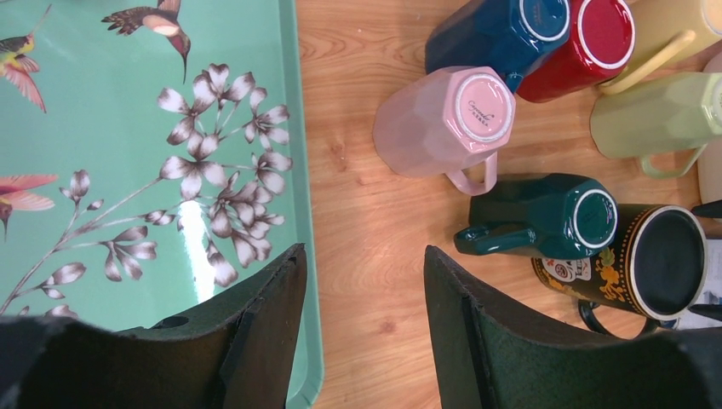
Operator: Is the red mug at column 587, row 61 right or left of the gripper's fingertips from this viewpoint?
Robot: right
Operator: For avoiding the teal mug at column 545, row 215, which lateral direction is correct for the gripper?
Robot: left
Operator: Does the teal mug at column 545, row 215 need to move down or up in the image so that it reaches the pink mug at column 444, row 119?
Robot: up
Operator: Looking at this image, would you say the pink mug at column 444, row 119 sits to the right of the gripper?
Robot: yes
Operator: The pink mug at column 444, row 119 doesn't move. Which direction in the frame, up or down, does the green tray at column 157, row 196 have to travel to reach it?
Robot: up
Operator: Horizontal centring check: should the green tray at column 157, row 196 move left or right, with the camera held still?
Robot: right
